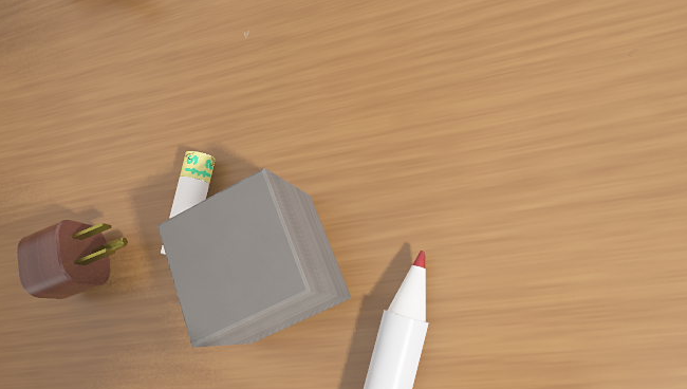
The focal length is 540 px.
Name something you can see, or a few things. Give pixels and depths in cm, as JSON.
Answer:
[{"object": "block", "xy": [251, 262], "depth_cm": 19.3}, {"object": "charger", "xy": [66, 259], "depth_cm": 24.4}, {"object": "battery", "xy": [192, 182], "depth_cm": 25.1}]

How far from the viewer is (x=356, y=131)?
246 mm

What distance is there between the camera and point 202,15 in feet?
0.95

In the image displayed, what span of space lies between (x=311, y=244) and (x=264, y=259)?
25mm

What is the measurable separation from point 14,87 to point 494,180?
0.28 m

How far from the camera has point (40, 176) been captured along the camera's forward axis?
0.30 m

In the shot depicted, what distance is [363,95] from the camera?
0.25 metres

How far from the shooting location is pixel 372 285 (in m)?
0.23

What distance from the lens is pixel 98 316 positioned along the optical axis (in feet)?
0.88

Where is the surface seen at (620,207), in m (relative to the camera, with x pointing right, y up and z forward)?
(0.103, -0.005, 0.206)

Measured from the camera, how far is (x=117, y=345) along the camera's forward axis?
0.852 ft

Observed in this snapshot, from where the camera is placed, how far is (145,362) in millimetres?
253

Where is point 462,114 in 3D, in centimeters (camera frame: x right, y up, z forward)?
(5.1, 3.4, 23.3)

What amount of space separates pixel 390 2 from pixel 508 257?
0.13 m
